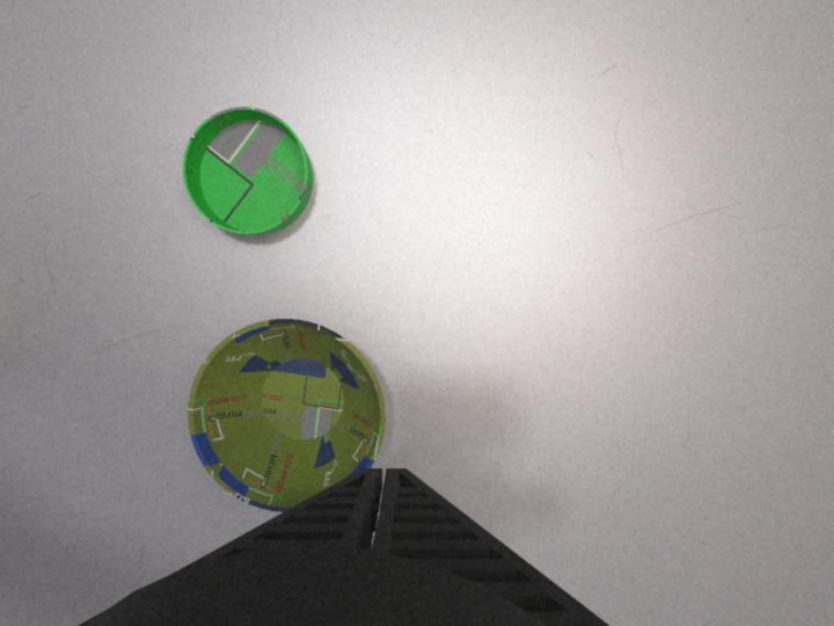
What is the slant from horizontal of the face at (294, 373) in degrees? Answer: 0
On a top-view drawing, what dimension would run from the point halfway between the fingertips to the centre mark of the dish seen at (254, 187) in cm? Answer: 12.8
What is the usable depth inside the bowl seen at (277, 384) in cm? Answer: 3.2
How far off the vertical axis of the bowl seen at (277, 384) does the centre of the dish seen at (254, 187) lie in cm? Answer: 11.5
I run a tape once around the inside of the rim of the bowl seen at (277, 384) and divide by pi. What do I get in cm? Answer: 8.5
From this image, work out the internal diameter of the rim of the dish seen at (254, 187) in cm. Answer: 5.6
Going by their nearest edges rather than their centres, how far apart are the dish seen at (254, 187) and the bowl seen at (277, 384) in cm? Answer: 4.4
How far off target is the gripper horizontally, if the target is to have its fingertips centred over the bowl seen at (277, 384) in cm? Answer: 5.1
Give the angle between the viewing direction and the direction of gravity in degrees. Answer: 4
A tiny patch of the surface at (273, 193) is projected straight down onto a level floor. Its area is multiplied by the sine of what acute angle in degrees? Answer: 90
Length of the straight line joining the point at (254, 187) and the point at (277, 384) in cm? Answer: 10.1
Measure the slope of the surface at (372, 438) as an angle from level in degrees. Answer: 60
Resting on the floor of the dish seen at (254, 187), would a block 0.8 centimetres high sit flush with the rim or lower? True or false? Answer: true
